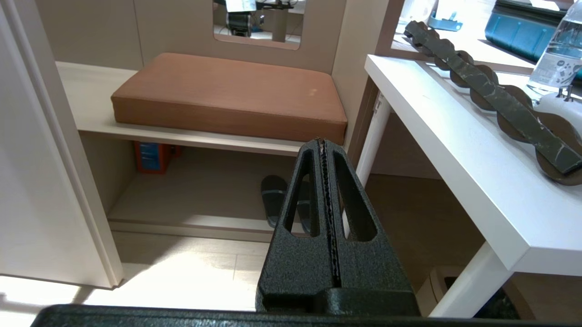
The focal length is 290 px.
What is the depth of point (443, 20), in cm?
104.3
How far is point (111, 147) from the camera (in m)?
0.988
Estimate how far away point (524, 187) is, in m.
0.297
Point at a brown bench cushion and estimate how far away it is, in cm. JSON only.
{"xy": [193, 92], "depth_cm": 86.0}
